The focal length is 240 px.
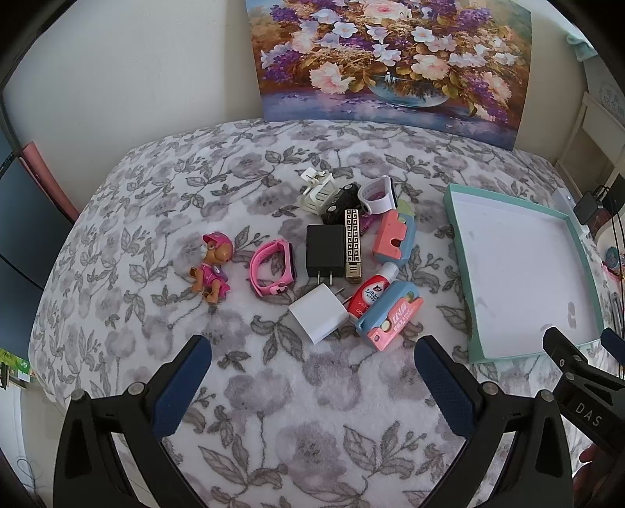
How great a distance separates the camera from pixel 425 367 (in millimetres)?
94

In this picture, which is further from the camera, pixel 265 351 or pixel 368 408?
pixel 265 351

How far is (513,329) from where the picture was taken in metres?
0.20

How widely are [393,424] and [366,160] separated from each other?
0.37 metres

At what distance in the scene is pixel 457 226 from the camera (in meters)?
0.24

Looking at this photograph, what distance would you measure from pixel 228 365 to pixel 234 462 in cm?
10.6

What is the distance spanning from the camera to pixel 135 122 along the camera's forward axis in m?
0.49

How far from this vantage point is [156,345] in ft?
0.77

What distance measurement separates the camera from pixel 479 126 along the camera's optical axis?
36.0 centimetres

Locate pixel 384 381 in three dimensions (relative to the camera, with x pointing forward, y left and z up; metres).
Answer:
(0.202, -0.069, -0.106)

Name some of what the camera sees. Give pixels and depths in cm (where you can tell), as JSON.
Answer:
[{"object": "pink watch band", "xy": [272, 267]}, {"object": "black charger", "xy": [323, 249], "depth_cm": 24.8}, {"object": "red tube", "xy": [366, 295], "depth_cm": 22.6}, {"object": "gold patterned bar", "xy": [352, 249], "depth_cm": 24.9}, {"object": "pink toy pup", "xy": [210, 267], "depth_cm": 25.5}, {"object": "white charger", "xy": [318, 312], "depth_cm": 21.6}]

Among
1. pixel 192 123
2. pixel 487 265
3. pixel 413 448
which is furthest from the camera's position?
pixel 192 123

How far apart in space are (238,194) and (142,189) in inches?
10.47

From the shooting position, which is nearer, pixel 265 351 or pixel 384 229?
pixel 265 351

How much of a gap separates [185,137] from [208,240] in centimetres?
43.3

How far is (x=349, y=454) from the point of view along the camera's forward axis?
0.17 meters

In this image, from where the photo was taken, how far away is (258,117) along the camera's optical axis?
0.51 m

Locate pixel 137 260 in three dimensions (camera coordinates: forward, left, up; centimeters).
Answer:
(30.3, 27.2, 1.2)
